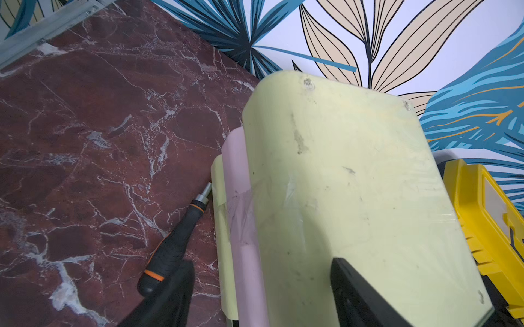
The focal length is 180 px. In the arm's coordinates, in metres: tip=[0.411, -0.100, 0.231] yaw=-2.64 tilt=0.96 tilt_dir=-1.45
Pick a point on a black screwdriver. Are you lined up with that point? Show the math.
Black screwdriver: at (175, 243)
Where the gripper would land if it went straight down: (193, 253)
Offset right in the picture: about -0.029 m
Offset up in the picture: about 0.012 m
Picture right, in the arm's axes = (cos(yaw), sin(yaw)) = (cos(-2.64), sin(-2.64)) = (-0.877, -0.481)
Picture up, in the arm's axes = (-sin(yaw), cos(yaw)) = (0.481, -0.877)
Move = offset right * picture right + offset up * picture up = -0.029 * (-0.877, -0.481) + 0.012 * (0.481, -0.877) = (0.031, 0.003) m
Target = tip + move = (0.411, -0.100) + (0.031, 0.003) = (0.442, -0.097) m
Length of the move = sqrt(0.031^2 + 0.003^2) = 0.031 m
Lined up (within 0.02 m)? 0.031 >= 0.02, so no
